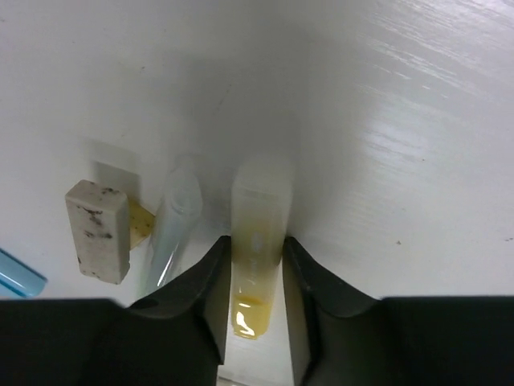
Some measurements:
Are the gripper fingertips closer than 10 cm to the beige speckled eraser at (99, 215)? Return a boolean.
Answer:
true
